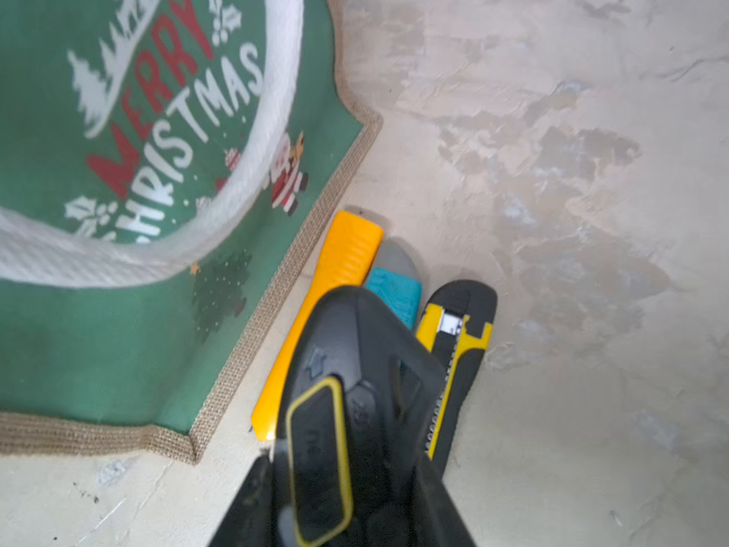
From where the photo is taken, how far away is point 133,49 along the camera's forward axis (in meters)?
0.114

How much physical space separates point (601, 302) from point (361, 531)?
20.9 centimetres

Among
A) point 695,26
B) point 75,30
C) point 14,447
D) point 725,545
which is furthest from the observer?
point 695,26

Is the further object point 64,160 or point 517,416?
point 517,416

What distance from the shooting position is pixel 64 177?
0.338 feet

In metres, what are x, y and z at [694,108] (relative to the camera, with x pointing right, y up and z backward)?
(0.221, 0.104, -0.269)

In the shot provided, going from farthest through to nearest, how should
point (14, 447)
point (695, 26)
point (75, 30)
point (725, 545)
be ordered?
1. point (695, 26)
2. point (725, 545)
3. point (14, 447)
4. point (75, 30)

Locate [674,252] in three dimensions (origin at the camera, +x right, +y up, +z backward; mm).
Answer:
(185, 12, -239)

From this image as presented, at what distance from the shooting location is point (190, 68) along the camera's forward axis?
0.142 metres

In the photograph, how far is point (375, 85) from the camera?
297 mm

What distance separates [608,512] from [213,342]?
0.748ft

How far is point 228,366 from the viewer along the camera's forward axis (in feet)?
0.752

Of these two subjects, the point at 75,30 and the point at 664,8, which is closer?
the point at 75,30

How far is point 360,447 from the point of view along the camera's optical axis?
8.8 cm

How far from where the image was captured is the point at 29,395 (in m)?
0.121

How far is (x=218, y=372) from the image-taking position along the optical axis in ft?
0.740

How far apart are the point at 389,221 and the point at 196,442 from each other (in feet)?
0.585

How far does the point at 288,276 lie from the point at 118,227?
0.123m

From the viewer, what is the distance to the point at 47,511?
0.716ft

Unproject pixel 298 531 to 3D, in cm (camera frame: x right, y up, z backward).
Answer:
(-1.5, -5.4, -8.4)

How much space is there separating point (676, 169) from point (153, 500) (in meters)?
0.379

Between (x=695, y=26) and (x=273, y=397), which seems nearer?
(x=273, y=397)

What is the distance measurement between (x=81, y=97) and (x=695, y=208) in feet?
1.048
